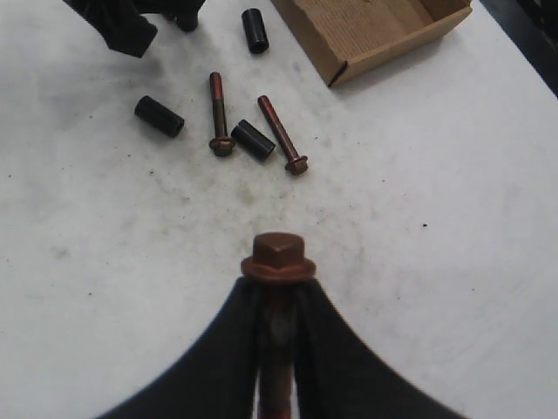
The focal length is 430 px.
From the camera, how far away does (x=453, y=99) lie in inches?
16.17

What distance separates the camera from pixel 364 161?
367 mm

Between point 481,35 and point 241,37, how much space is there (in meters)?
0.252

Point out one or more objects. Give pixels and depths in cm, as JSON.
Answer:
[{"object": "copper bolt", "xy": [276, 257], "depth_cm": 10.8}]

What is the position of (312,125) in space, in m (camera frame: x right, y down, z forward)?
(0.028, -0.056, 0.367)

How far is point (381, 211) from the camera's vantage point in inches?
14.03

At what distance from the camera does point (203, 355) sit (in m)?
0.078

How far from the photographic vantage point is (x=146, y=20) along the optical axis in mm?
259

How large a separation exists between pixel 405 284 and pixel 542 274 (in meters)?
0.131

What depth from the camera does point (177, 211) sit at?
1.044ft

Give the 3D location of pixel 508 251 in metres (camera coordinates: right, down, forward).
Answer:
(0.197, 0.053, 0.372)

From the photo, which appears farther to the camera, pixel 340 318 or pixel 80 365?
pixel 80 365

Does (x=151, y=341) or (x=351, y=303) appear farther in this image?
(x=351, y=303)

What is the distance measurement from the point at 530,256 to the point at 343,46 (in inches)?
9.83

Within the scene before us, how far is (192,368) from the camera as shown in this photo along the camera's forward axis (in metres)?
0.073

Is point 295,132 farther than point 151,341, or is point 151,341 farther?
point 295,132

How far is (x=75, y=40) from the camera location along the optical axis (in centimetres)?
34.2

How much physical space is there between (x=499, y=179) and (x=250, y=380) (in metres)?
0.370
